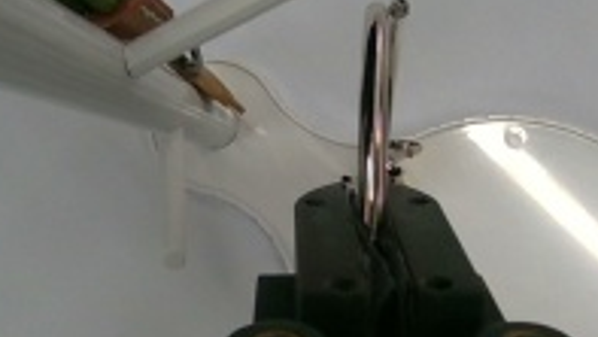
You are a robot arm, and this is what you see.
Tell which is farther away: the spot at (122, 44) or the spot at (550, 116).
the spot at (550, 116)
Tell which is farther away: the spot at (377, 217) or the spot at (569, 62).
the spot at (569, 62)
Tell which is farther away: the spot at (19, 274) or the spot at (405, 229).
the spot at (19, 274)
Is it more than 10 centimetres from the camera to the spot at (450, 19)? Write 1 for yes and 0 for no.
1
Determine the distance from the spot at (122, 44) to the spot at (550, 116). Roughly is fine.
approx. 19 centimetres
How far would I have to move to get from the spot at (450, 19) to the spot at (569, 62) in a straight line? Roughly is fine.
approx. 5 centimetres
